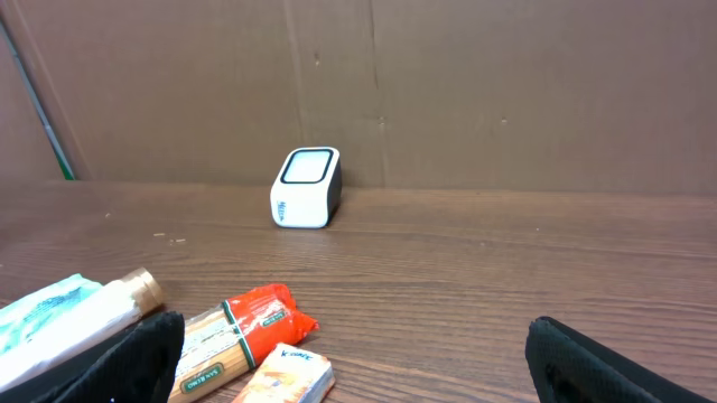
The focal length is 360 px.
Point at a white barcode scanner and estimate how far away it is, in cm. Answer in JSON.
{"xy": [307, 184], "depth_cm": 53.8}
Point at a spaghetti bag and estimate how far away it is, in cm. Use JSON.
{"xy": [235, 334], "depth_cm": 31.3}
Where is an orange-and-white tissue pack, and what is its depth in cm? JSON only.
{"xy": [292, 380], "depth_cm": 27.1}
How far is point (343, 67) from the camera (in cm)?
59.6
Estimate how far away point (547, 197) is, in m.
0.554
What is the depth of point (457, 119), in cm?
57.2
